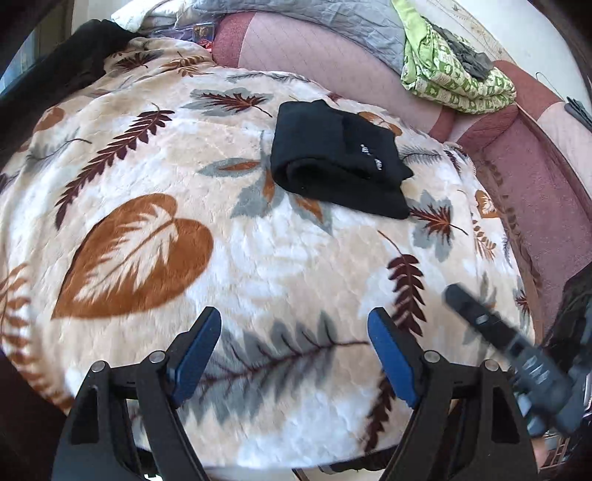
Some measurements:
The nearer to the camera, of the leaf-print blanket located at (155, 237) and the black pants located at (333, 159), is the leaf-print blanket.
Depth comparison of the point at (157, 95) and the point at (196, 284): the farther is the point at (157, 95).
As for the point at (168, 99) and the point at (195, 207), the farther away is the point at (168, 99).
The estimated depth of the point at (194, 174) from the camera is twenty-two centimetres.
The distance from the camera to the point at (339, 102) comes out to forty-five centimetres.
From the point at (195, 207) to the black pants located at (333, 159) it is fifteen centimetres.
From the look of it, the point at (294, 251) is twenty-one centimetres from the camera.
